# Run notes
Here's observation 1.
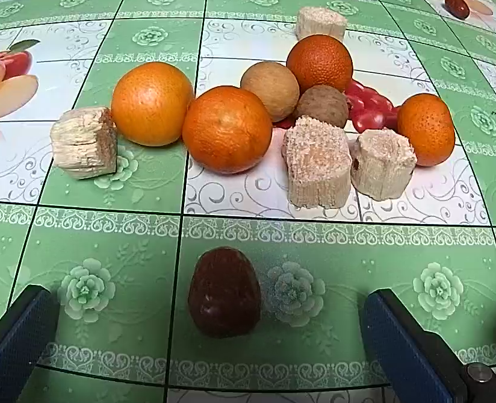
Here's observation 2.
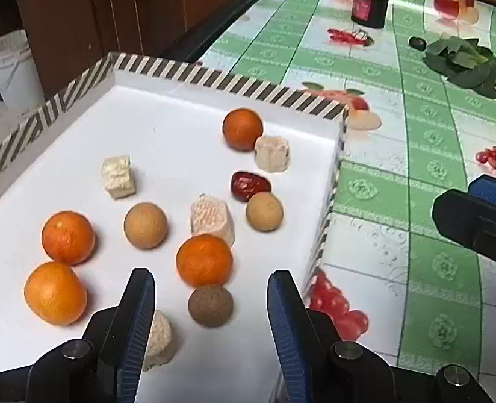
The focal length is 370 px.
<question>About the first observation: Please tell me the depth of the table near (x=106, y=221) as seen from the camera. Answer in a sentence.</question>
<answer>In camera coordinates, the table near (x=106, y=221) has a depth of 12.9 centimeters.</answer>
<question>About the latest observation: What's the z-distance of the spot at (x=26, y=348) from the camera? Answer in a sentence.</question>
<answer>The camera sees the spot at (x=26, y=348) at a depth of 16.5 centimeters.</answer>
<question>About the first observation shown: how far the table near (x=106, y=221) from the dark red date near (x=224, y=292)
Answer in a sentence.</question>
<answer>Taking depth into account, the table near (x=106, y=221) and the dark red date near (x=224, y=292) are 5.4 centimeters apart.</answer>
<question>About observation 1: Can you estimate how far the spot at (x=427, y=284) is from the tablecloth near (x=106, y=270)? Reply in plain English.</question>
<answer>Straight-line distance, the tablecloth near (x=106, y=270) to the spot at (x=427, y=284): 11.7 centimeters.</answer>
